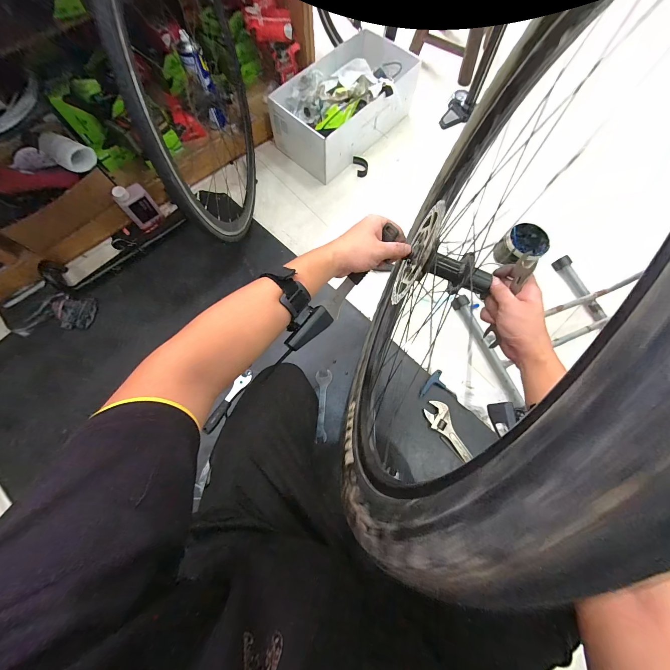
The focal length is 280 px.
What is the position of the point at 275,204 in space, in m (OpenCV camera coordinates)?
(-0.220, -0.479, 1.041)

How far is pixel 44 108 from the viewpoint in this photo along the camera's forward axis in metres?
0.92

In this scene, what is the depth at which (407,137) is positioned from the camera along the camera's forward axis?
1.11 metres

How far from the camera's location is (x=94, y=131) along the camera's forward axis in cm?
94.2

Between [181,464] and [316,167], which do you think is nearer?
[181,464]

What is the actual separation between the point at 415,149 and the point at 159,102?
2.999 feet

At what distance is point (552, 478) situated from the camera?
0.11 meters

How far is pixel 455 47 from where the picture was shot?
127.2 centimetres

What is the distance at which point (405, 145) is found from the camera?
1.11m

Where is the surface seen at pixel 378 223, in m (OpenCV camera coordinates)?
(0.060, -0.153, 0.387)

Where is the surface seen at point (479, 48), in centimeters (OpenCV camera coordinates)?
(59.9, -118.5, 117.3)

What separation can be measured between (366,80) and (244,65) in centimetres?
46.5

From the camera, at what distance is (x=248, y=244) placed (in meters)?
0.97

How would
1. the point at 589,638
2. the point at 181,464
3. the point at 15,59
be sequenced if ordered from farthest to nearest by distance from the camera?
the point at 15,59 > the point at 589,638 > the point at 181,464

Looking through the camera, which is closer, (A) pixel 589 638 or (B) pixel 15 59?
(A) pixel 589 638

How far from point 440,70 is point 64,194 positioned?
1.57m

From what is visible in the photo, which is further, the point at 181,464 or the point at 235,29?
the point at 235,29

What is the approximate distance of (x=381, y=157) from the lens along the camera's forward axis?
111.9 centimetres

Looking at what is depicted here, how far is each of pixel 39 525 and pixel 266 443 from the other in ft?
1.28

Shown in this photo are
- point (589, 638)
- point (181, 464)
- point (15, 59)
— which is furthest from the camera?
point (15, 59)

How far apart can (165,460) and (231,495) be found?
0.31m

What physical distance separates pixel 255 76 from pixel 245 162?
0.40m

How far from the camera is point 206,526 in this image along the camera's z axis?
410 millimetres
